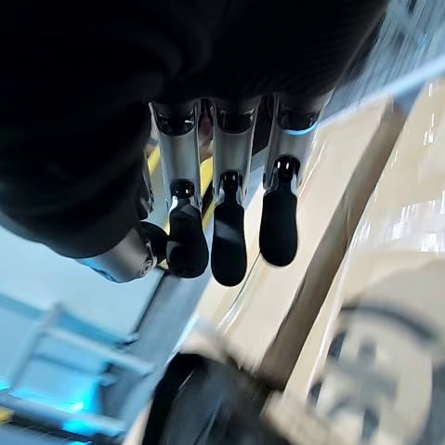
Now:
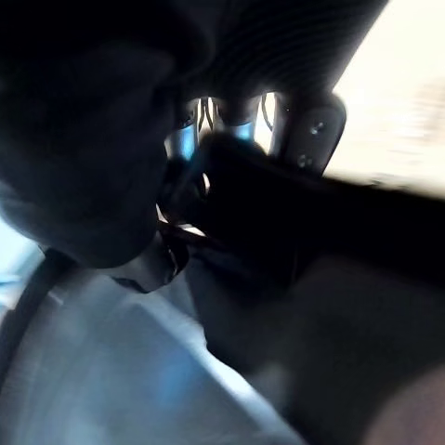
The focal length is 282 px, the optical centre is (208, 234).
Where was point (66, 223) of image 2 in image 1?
on the gripper
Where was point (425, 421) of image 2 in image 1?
out of view
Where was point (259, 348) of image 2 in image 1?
out of view
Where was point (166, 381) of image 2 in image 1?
out of view
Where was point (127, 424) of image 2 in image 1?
out of view
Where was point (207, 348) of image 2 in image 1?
out of view
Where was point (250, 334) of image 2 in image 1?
out of view
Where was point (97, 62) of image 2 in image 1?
on the gripper
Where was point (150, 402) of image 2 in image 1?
out of view
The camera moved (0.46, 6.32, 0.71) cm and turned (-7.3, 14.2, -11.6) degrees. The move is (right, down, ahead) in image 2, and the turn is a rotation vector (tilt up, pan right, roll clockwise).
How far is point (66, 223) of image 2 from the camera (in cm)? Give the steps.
In image 1: it moves with the camera, so can't triangulate
Estimated depth ≈ 5.8 cm
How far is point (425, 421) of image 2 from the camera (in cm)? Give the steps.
In image 1: out of view, so can't triangulate
Estimated depth ≈ 7.0 cm
